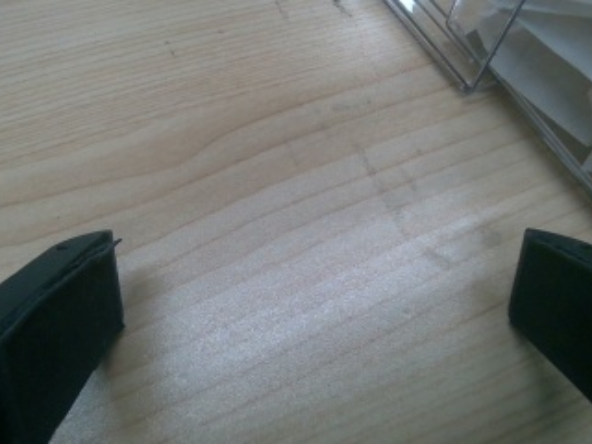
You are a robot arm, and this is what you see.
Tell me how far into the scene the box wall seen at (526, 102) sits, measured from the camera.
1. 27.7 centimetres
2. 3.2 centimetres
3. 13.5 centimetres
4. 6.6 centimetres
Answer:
3. 13.5 centimetres
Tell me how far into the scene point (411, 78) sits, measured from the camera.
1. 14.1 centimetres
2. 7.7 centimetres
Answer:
1. 14.1 centimetres
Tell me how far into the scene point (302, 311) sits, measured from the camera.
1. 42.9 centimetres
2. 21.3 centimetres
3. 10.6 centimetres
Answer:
3. 10.6 centimetres
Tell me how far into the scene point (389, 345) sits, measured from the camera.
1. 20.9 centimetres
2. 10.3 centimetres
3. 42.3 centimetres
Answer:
2. 10.3 centimetres
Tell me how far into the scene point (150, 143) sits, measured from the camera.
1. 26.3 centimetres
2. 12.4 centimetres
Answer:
2. 12.4 centimetres
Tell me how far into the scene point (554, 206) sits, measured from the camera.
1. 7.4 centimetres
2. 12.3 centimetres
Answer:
2. 12.3 centimetres
